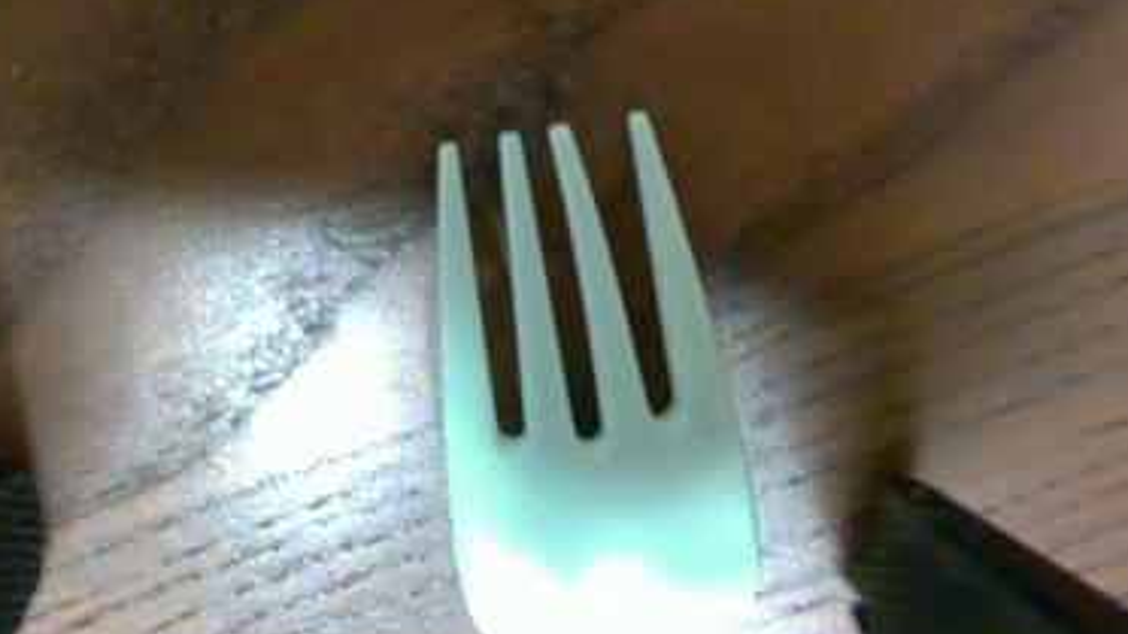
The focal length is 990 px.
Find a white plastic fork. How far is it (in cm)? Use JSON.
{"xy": [607, 526], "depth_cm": 8.0}
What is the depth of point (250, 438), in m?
0.09
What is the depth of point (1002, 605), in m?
0.07
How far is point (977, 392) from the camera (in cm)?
8.9
